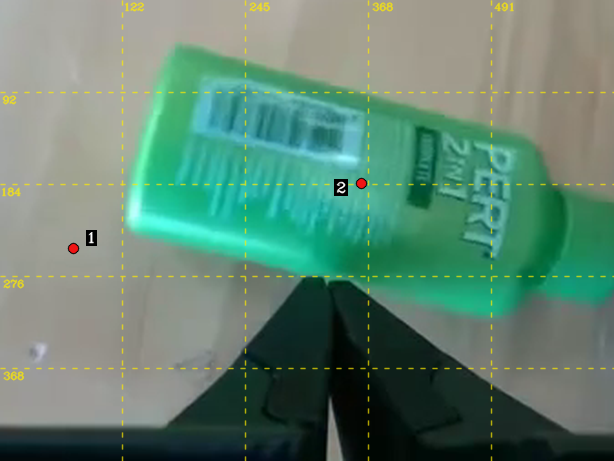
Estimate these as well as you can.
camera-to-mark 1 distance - 12.1 cm.
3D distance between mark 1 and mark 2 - 6.2 cm.
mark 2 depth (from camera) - 10.7 cm.
